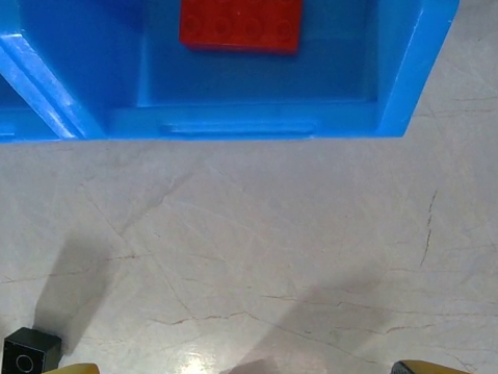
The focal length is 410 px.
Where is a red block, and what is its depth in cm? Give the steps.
Pixel: (227, 15)
Opposite edges: (181, 11), (300, 18)
Span in the image = sqrt((300 - 181)**2 + (18 - 11)**2) = 119 px
True span ~ 6.3 cm
Distance = focal length * true span / span in the image = 410 * 6.3 / 119 = 21.7 cm
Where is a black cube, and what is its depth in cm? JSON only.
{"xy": [32, 351], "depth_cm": 27.3}
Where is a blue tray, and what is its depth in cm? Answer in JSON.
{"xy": [85, 61], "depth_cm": 18.1}
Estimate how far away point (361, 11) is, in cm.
21.9
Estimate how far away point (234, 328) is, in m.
0.27
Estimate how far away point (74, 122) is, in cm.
19.0
